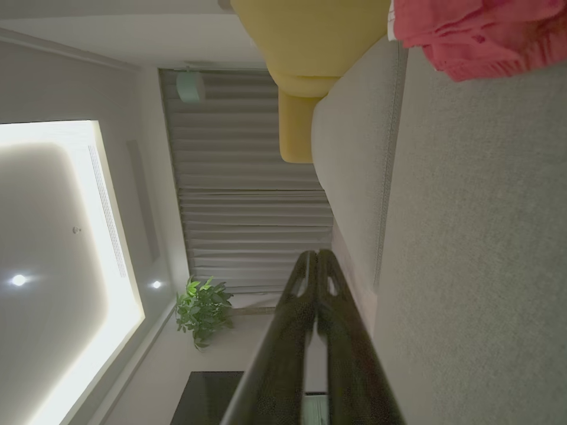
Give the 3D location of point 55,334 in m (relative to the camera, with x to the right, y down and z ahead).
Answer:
(-1.782, 0.961, 2.338)

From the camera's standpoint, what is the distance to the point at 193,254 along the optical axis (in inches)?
167.17

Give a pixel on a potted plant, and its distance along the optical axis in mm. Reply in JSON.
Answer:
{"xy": [203, 310], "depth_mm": 3392}

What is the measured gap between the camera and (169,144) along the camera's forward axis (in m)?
3.814

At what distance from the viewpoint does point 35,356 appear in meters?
2.133

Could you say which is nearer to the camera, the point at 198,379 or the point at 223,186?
the point at 198,379

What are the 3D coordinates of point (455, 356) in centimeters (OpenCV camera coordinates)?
(12.3, 10.3, 18.8)

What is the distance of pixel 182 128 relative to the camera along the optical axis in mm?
3761

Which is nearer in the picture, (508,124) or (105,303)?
(508,124)

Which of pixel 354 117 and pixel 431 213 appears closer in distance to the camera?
pixel 431 213

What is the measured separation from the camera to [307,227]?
3994 mm

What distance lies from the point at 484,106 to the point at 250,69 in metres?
3.700

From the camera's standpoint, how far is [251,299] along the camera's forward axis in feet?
13.094

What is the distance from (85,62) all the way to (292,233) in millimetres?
2764

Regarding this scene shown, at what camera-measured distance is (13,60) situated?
6.898 ft

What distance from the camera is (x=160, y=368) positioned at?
3003 mm

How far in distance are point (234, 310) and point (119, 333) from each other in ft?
4.126

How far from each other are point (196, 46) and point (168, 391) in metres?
3.037
